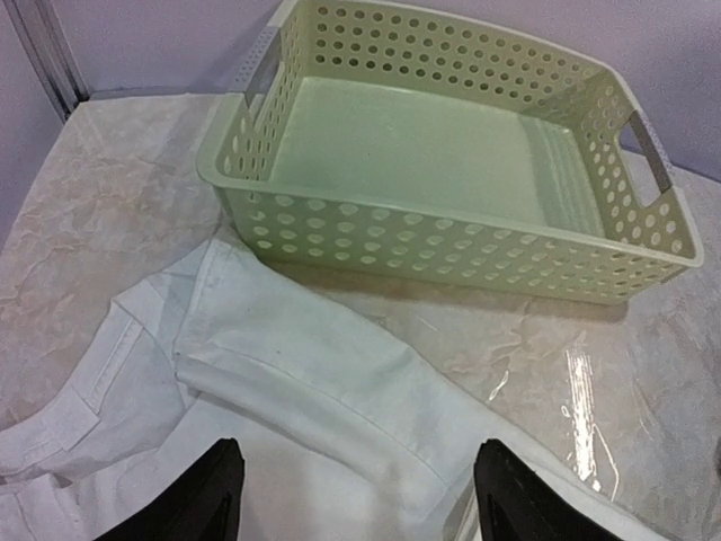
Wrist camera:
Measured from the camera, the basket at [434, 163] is 283 millimeters away.
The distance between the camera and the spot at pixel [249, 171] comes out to 215 millimeters.
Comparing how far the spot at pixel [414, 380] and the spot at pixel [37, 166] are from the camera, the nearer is the spot at pixel [414, 380].
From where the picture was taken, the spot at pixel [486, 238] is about 178 millimeters away.
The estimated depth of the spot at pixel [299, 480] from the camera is 176 millimeters.
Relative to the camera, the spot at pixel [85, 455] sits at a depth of 162 millimeters.
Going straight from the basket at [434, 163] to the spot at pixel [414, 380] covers 167 millimeters.
